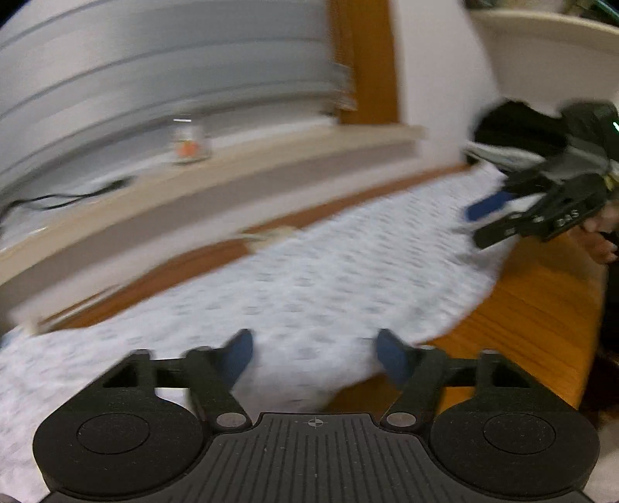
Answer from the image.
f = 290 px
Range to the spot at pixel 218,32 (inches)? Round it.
About 12 inches.
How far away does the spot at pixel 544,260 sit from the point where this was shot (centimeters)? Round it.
About 26 centimeters.
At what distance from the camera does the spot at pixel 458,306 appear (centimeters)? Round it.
About 22 centimeters.
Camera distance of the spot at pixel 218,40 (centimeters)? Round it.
About 32 centimeters.
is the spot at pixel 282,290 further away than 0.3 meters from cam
No.
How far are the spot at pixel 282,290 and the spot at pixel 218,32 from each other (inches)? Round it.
About 15 inches.
